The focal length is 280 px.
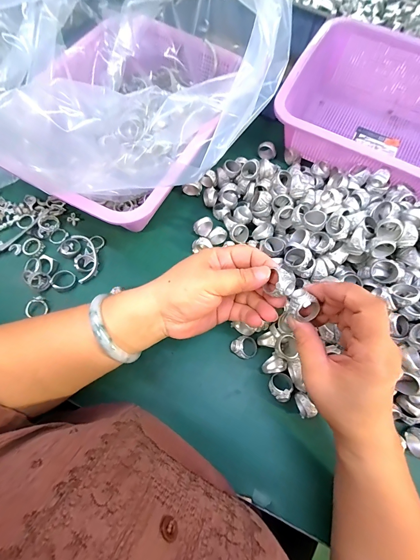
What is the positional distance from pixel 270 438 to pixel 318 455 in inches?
1.89

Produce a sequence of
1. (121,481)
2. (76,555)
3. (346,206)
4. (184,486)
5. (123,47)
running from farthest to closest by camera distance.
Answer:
1. (123,47)
2. (346,206)
3. (184,486)
4. (121,481)
5. (76,555)

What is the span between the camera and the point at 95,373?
26.4 centimetres

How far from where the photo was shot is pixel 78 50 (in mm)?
363

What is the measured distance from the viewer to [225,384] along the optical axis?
0.309 metres

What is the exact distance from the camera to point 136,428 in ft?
0.778

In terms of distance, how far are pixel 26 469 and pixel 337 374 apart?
0.215 m

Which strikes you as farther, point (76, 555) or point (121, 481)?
point (121, 481)

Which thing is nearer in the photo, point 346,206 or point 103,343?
point 103,343

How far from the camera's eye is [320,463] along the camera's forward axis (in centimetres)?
27.7

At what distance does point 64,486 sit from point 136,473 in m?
0.047

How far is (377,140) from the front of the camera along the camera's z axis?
1.418ft

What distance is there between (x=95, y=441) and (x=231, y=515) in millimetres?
118

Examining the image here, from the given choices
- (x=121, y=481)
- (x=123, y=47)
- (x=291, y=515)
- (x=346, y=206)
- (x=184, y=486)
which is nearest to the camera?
(x=121, y=481)

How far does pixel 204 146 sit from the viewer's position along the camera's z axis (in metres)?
0.314

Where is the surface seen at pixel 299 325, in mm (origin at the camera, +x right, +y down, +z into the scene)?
(75, 39, 237)

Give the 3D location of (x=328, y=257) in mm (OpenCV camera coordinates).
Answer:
(133, -25, 317)

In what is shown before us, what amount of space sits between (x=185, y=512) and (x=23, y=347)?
17.9 centimetres

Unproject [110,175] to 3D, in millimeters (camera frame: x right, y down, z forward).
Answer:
(-105, -110, 297)

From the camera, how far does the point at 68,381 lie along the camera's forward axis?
0.829 feet

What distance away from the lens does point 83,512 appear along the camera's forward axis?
0.163 m

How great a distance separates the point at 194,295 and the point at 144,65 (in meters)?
0.395
